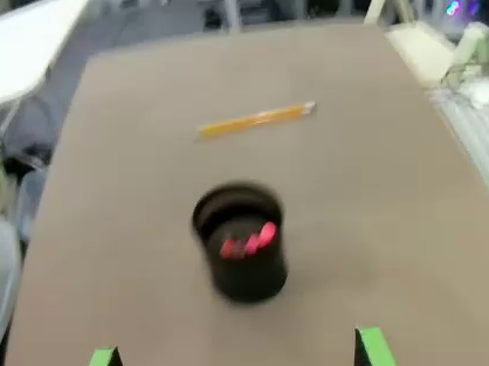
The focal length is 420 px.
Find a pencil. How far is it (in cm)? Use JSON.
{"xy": [256, 119], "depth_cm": 59.6}
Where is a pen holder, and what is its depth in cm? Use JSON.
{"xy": [241, 248], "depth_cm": 34.0}
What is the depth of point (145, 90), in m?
0.690
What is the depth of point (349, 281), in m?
0.430
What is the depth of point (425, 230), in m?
0.452
